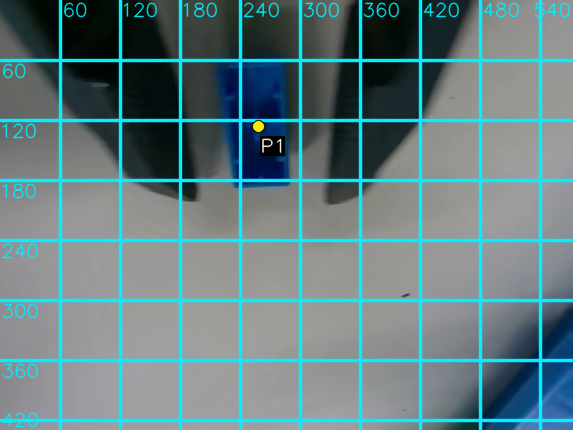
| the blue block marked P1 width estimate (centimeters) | 1.6 |
